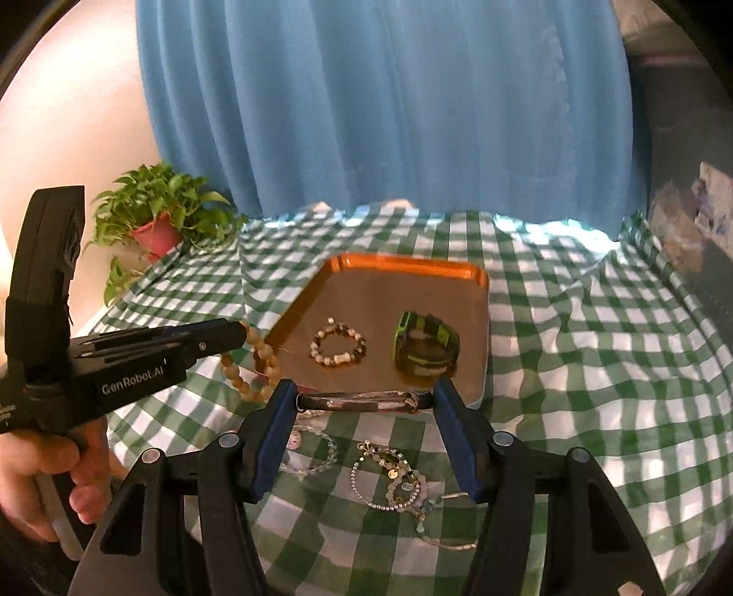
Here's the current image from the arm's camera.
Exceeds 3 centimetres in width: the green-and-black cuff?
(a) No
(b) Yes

b

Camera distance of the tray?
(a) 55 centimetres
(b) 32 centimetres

b

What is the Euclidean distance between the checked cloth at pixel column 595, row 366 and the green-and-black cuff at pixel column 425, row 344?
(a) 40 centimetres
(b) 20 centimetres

b

